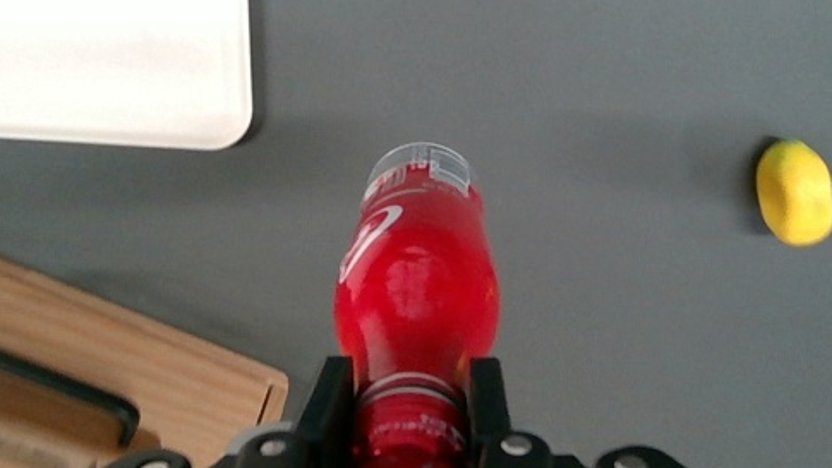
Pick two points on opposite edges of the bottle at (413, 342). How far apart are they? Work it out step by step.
Actual span ≈ 4.2 cm
Edge pixels: (337, 329), (487, 355)
Span in the image = sqrt((487 - 337)^2 + (355 - 329)^2) = 152 px
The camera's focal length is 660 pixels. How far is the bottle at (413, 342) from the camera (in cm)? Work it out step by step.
Depth = focal length * actual span / span in the image = 660 * 4.2 / 152 = 18.2 cm
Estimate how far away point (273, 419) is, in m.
0.539
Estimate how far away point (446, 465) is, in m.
0.128
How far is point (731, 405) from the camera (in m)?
0.622
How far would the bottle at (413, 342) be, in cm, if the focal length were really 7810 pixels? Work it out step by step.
Depth = focal length * actual span / span in the image = 7810 * 4.2 / 152 = 215.8 cm
